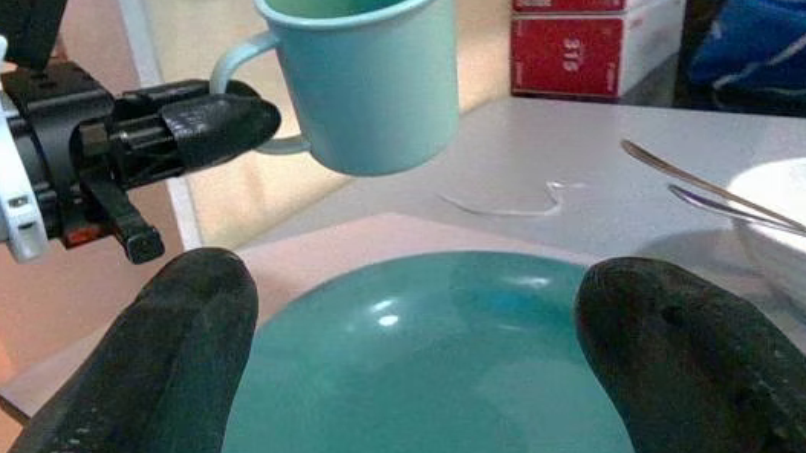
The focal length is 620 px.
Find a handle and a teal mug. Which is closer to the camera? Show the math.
Handle: pixel (279, 147), depth ≈ 27.0 cm
Teal mug: pixel (384, 106), depth ≈ 24.4 cm
Depths: 24.4 < 27.0
Closer to the camera: teal mug
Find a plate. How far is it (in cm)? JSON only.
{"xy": [429, 447], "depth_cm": 26.6}
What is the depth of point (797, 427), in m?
0.059
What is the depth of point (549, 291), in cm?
33.3
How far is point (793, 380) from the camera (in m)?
0.064
